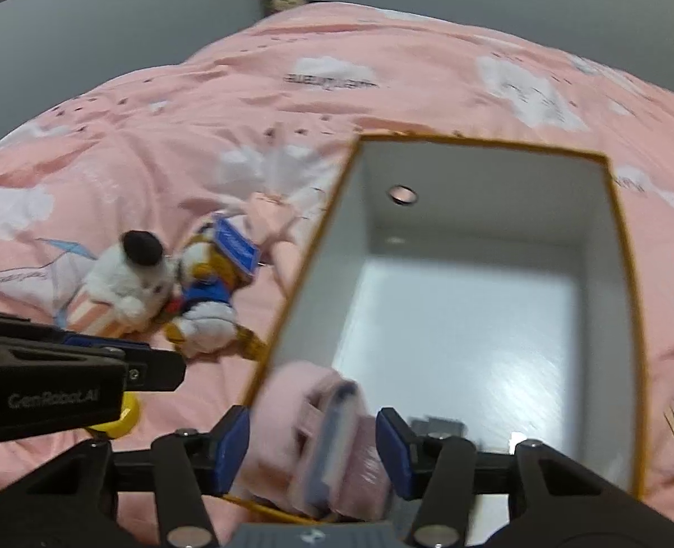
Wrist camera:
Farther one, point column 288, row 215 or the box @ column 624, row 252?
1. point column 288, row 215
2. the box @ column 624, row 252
1

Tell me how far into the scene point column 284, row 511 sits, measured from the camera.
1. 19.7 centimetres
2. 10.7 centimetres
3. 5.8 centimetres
1

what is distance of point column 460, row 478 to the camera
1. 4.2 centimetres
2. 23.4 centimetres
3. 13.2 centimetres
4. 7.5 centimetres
4

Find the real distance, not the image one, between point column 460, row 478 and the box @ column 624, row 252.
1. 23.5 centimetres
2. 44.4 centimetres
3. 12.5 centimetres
1

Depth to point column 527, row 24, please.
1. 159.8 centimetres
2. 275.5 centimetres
1

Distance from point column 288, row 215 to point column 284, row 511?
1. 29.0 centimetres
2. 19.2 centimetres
1

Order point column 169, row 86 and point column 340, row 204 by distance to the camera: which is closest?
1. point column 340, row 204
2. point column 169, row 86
1

